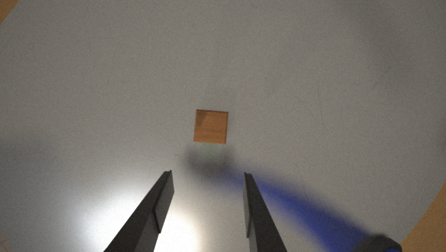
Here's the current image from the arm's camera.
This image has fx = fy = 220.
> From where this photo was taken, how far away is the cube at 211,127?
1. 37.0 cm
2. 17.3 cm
2. 17.3 cm
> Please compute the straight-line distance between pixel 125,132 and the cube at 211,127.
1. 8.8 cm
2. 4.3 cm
1. 8.8 cm
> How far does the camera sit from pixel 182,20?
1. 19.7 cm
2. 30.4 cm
1. 19.7 cm
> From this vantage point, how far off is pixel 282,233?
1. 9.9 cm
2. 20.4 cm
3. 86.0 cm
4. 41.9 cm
2. 20.4 cm
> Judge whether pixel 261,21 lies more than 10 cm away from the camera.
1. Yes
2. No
1. Yes
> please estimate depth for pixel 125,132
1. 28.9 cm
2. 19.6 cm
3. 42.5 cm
2. 19.6 cm
